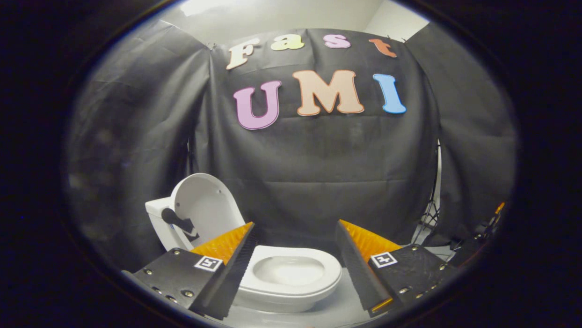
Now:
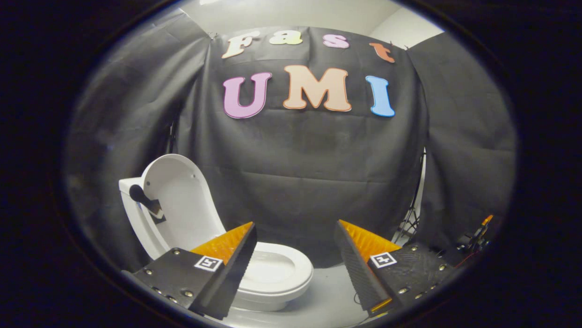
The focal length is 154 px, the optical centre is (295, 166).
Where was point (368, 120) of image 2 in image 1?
[381, 119]
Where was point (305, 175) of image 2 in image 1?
[327, 180]
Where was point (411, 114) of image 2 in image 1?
[422, 108]
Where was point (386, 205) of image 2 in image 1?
[407, 201]
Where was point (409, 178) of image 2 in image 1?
[426, 172]
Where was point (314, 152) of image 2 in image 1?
[333, 156]
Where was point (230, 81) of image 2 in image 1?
[240, 92]
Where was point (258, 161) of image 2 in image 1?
[280, 169]
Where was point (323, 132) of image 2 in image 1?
[340, 136]
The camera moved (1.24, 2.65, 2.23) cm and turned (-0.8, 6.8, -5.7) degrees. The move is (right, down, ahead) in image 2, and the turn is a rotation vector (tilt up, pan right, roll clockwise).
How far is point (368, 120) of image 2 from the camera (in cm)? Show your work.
Match in image 1: (381, 119)
Lens distortion: too large to triangulate
Depth by eye ≈ 72.8 cm
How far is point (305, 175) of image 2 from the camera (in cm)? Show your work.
Match in image 1: (327, 180)
Lens distortion: small
Without the rotation = (327, 180) rotated by (0.8, -6.8, 5.7) degrees = (307, 180)
Disparity in y = 180 − 175 = 5 px, too small to triangulate
Depth by eye ≈ 79.9 cm
